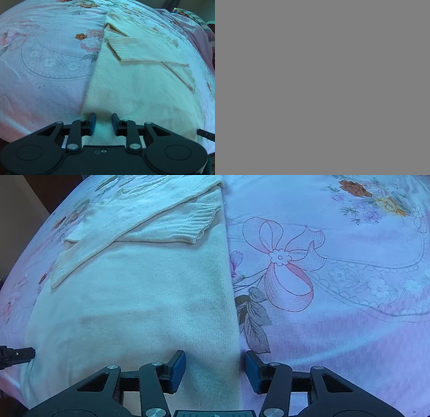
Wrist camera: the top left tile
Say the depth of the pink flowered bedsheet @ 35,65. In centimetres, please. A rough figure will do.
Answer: 17 centimetres from the camera.
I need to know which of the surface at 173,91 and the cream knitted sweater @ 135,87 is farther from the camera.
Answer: The surface at 173,91 is the more distant one.
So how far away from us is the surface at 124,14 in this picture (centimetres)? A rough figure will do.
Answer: Roughly 41 centimetres from the viewpoint.
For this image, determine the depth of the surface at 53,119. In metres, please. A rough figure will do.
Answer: Estimated at 0.13 metres.
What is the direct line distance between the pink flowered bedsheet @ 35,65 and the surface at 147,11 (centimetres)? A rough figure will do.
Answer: Around 87 centimetres, point to point.
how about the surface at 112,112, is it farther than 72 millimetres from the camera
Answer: yes
